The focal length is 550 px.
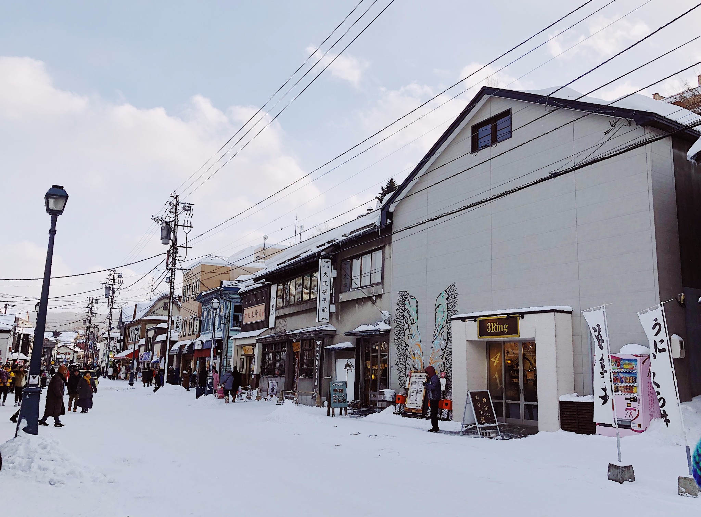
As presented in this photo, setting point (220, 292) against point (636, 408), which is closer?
point (636, 408)

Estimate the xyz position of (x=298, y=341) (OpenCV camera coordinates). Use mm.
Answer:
(-2671, 4312, 28562)

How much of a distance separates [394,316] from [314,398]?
18.9 ft

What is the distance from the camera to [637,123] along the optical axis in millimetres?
13828

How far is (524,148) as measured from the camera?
56.2 ft

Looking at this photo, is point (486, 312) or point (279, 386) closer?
point (486, 312)

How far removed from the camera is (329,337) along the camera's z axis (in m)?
25.6

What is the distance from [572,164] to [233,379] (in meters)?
19.2

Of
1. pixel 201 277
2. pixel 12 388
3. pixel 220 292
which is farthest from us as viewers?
pixel 201 277

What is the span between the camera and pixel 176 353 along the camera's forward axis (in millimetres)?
55188

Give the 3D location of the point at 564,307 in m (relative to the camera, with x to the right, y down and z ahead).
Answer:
(5.80, 1.31, 14.90)

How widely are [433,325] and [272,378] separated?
1373cm

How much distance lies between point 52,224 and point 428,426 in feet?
38.1

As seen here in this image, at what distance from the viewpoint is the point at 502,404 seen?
16906mm

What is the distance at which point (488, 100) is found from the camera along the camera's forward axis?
18953 mm

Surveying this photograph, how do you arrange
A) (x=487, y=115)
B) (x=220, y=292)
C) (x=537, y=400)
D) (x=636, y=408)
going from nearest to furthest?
(x=636, y=408) < (x=537, y=400) < (x=487, y=115) < (x=220, y=292)

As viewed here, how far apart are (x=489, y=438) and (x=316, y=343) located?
12908mm

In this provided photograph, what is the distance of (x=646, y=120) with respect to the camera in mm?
13547

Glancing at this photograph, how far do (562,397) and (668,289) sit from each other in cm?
368

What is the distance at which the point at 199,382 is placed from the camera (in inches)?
1208

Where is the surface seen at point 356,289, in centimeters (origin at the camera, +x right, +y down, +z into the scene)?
(28, 136, 2423)

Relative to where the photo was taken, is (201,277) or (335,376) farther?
(201,277)

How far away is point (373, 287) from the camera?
23016 millimetres
